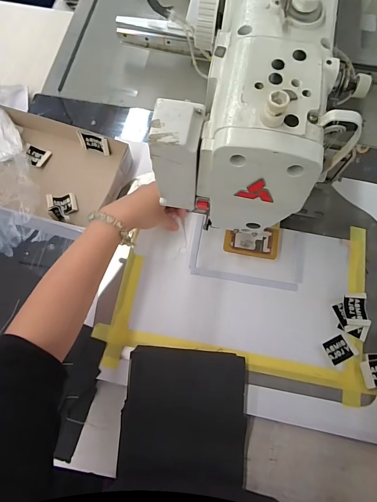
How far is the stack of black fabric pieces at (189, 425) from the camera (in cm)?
42.7
